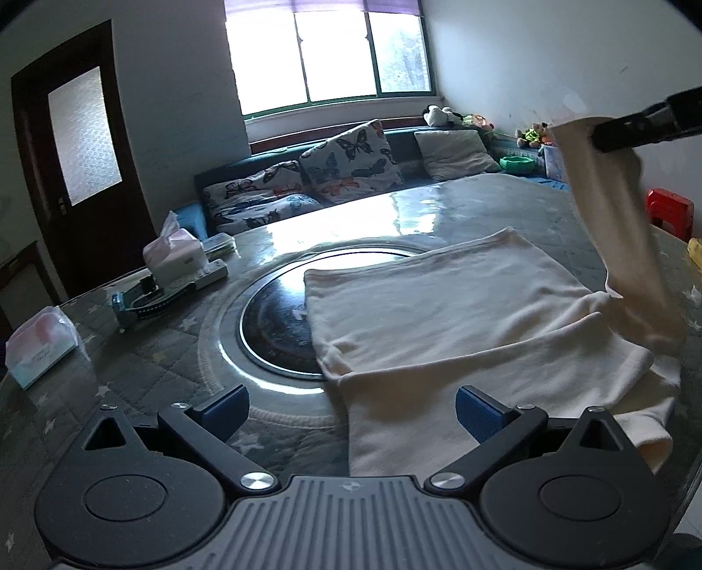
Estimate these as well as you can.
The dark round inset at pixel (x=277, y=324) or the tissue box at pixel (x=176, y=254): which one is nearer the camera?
the dark round inset

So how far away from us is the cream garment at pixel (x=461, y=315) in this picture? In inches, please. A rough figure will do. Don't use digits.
eleven inches

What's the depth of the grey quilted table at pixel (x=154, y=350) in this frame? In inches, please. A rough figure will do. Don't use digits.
twelve inches

